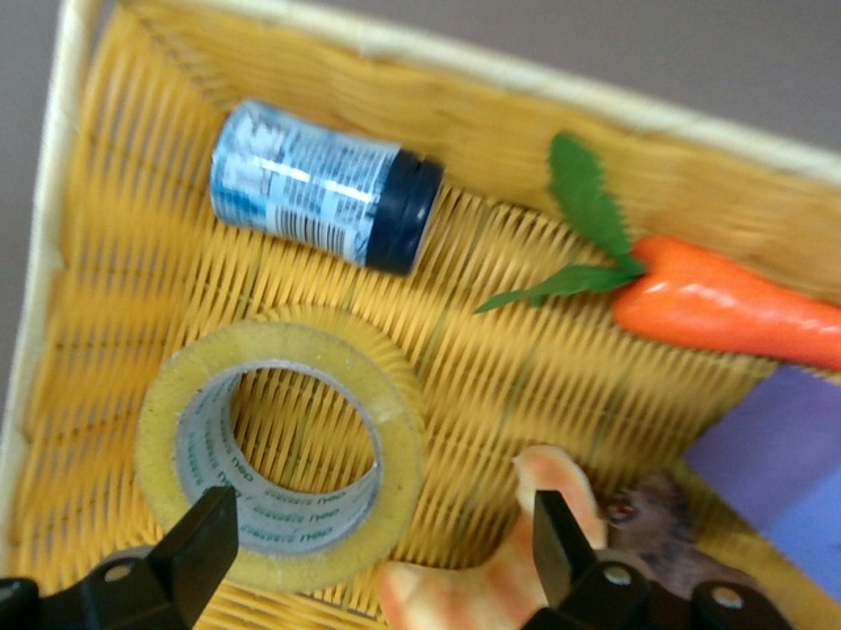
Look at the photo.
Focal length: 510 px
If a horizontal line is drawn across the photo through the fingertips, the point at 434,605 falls below it.
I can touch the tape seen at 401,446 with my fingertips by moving 0.3 centimetres right, 0.7 centimetres up and 3.0 centimetres forward.
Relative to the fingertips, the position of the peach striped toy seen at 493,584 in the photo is lower.
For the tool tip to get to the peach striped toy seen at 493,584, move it 4.2 centimetres right, 6.6 centimetres down and 5.3 centimetres forward.
